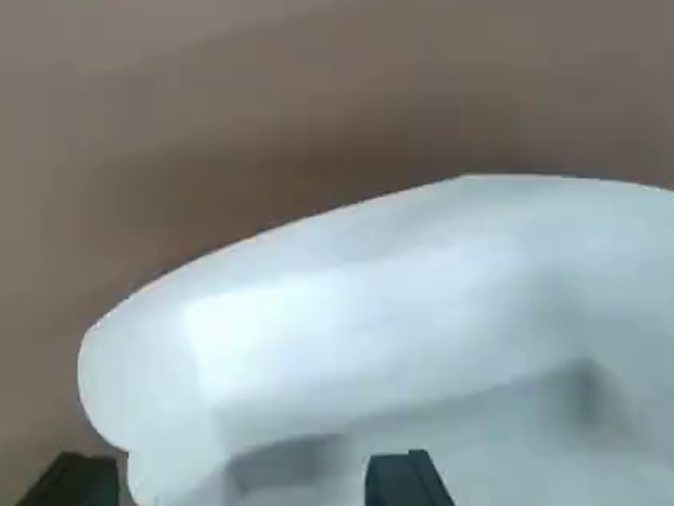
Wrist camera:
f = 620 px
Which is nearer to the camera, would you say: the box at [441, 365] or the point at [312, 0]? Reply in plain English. Looking at the box at [441, 365] and the point at [312, 0], what sits nearer the lens is the point at [312, 0].
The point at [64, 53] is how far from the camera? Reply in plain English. Relative to the camera, the point at [64, 53] sits at a depth of 14.5 centimeters.
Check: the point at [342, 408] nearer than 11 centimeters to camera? no
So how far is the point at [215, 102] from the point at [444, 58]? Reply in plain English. From the point at [215, 102] to the point at [444, 58] it is 5.7 centimeters.
